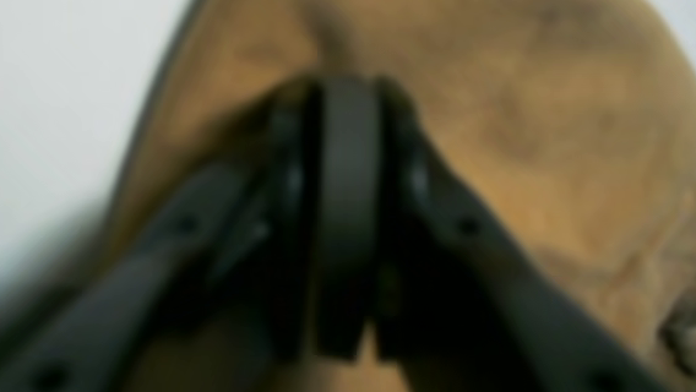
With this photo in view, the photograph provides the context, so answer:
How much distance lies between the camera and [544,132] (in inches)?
5.90

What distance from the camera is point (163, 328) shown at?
7.8cm

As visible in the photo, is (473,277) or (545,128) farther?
(545,128)

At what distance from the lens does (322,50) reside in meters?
0.108

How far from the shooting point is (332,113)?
3.89 inches

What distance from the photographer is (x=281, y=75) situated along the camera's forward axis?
105 mm

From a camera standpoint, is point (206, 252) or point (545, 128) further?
point (545, 128)

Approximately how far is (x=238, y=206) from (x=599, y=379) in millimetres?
49

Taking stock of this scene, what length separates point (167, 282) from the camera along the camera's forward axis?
7.8 cm

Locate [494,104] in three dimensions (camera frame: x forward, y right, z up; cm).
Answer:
(13.7, 3.0, 1.9)

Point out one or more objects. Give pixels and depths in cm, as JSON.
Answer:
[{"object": "T-shirt", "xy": [466, 21], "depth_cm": 12.2}]

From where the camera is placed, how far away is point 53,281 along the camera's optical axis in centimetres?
9.6

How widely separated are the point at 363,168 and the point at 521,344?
3.6 centimetres

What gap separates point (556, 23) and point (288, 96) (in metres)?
0.063

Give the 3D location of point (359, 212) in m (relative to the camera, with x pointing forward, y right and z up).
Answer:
(0.096, 0.002, -0.002)

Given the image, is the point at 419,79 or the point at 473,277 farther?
the point at 419,79

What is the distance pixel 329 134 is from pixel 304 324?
30 millimetres

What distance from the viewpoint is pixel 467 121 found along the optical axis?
0.135 meters
